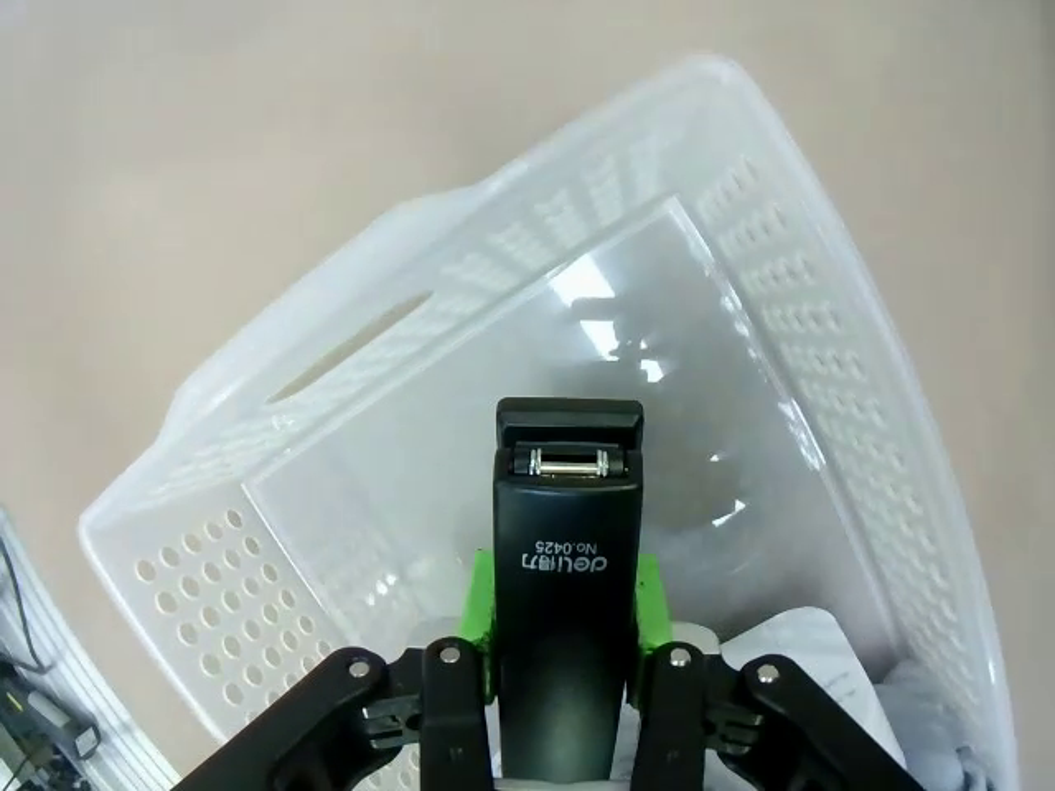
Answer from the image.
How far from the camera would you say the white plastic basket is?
approx. 20.7 cm
